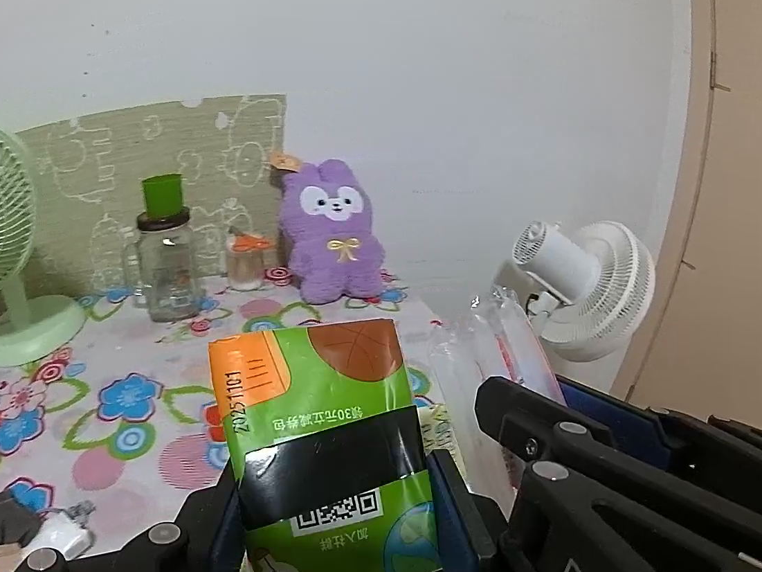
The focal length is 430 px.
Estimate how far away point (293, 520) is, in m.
0.090
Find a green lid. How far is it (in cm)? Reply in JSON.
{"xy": [163, 199], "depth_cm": 46.3}
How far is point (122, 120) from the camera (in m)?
0.494
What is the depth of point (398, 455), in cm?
10.2
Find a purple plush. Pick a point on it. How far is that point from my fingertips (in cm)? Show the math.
Where the fingertips would meet: pixel (338, 455), depth ~ 13.1 cm
Purple plush: pixel (336, 255), depth ~ 56.4 cm
Ahead = object depth - fingertip depth = 56.4 - 13.1 = 43.3 cm
Right of the fingertips ~ -0.4 cm
Down from the fingertips ~ -15.3 cm
Distance = sqrt(ahead**2 + right**2 + down**2) = sqrt(43.3**2 + (-0.4)**2 + (-15.3)**2) = 45.9 cm
